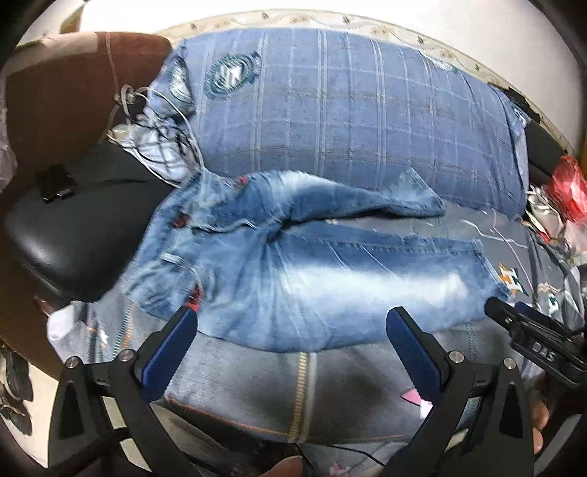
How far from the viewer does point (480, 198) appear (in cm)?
48.4

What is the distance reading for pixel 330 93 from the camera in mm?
449

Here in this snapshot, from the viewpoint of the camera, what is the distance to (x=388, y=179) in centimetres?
50.8

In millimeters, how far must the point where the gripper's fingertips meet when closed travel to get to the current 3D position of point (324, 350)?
111

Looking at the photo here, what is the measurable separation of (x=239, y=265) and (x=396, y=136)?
0.47 meters

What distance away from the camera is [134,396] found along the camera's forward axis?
0.04 m

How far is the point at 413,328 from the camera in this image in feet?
0.26

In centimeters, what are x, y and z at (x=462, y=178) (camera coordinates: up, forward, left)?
(17.5, 47.4, -47.5)

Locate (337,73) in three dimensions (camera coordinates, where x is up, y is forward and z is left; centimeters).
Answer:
(41.1, 43.0, -11.5)

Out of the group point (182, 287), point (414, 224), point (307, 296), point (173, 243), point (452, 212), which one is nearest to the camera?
point (182, 287)

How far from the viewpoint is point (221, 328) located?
0.20 metres

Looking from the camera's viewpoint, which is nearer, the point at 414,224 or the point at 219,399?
the point at 219,399

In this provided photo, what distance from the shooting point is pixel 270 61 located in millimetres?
429

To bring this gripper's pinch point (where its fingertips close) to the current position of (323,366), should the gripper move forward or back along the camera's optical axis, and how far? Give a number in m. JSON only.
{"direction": "forward", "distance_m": 0.066}

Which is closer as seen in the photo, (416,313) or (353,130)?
(416,313)

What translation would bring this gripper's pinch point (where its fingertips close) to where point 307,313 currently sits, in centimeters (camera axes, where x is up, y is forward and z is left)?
(-4.2, 10.2, -1.8)

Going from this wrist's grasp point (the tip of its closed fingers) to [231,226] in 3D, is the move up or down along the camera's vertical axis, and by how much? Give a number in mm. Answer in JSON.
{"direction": "up", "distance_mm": 58}

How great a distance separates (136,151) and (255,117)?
289 millimetres

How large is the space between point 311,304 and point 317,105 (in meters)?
0.45

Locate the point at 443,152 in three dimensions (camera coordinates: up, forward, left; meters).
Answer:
(0.235, 0.462, -0.403)

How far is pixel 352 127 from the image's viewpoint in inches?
18.55

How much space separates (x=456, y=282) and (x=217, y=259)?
0.34 metres

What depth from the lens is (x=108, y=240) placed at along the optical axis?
254 mm

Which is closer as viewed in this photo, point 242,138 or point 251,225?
point 251,225

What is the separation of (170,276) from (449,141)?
0.68m

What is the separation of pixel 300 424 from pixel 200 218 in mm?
331

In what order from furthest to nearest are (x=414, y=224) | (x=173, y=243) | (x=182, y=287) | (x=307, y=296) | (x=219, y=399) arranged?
1. (x=414, y=224)
2. (x=173, y=243)
3. (x=307, y=296)
4. (x=182, y=287)
5. (x=219, y=399)
